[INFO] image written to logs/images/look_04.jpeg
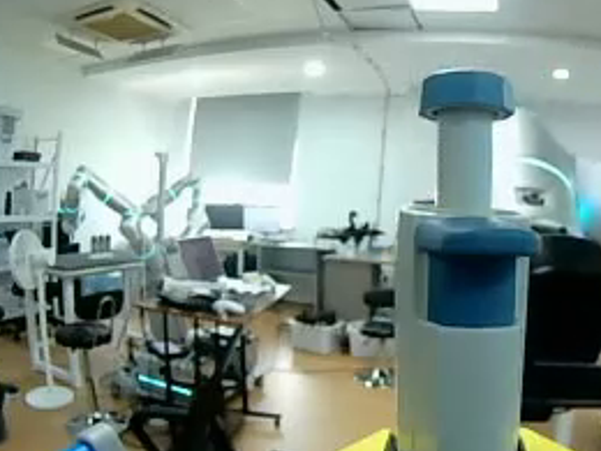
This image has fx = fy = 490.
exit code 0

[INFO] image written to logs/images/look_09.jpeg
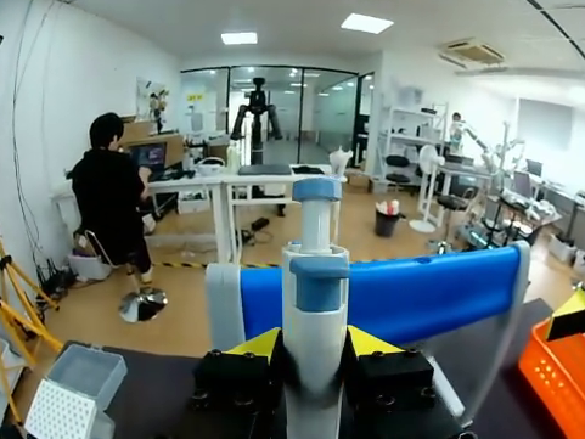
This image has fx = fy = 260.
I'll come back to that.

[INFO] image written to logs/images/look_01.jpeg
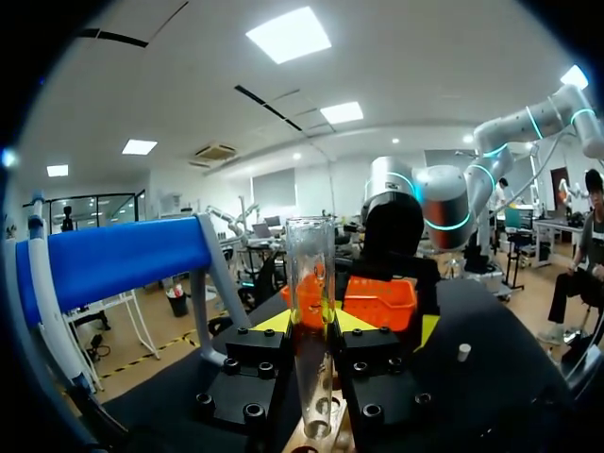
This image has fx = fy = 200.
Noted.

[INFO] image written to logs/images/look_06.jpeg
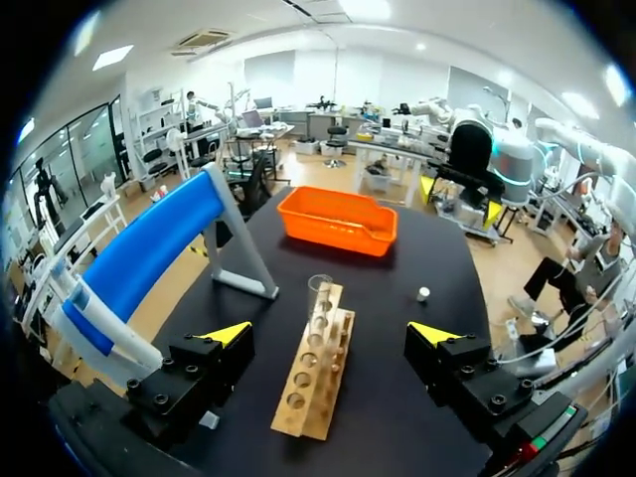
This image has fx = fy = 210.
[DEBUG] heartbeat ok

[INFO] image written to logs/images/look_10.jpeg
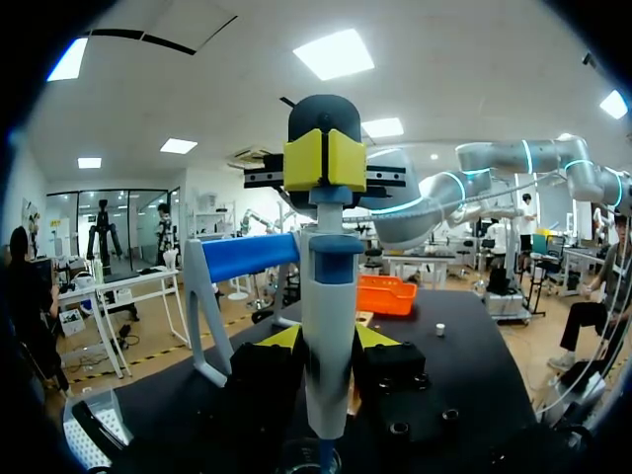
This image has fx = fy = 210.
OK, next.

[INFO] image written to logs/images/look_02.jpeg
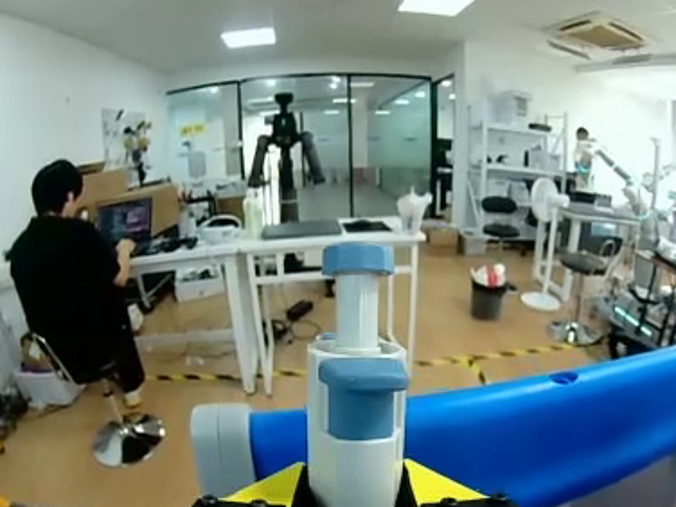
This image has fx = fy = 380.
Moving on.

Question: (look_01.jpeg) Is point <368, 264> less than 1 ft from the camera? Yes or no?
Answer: yes

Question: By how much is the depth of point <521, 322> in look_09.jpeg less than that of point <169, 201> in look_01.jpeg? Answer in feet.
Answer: 10.6

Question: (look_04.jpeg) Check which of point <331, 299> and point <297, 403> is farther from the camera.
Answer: point <331, 299>

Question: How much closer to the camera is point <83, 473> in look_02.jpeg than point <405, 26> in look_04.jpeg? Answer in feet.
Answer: 8.0

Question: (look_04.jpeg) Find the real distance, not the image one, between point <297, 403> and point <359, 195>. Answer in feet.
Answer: 9.9

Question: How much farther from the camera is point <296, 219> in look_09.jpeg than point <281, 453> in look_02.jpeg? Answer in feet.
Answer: 9.4

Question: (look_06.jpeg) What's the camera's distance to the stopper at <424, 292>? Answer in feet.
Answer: 1.3

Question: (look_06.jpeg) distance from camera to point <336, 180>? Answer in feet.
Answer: 8.9

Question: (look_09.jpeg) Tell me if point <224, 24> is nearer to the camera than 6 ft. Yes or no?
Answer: no

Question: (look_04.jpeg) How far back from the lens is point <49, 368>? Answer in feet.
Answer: 8.7

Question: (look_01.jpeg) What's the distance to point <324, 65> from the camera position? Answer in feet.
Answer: 5.2

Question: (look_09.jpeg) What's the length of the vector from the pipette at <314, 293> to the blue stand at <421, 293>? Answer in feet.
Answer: 0.4

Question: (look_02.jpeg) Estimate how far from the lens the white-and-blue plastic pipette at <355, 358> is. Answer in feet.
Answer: 0.3

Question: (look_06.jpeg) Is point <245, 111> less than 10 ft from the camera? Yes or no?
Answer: yes

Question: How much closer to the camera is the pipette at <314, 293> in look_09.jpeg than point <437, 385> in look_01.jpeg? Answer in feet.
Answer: 0.3

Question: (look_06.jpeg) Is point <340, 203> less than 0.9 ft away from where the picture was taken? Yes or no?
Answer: no

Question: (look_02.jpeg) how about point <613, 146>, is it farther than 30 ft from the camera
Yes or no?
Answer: no

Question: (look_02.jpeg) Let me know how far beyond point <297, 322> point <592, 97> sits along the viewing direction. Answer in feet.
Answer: 5.1

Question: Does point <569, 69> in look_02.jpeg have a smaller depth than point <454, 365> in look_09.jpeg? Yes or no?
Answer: no

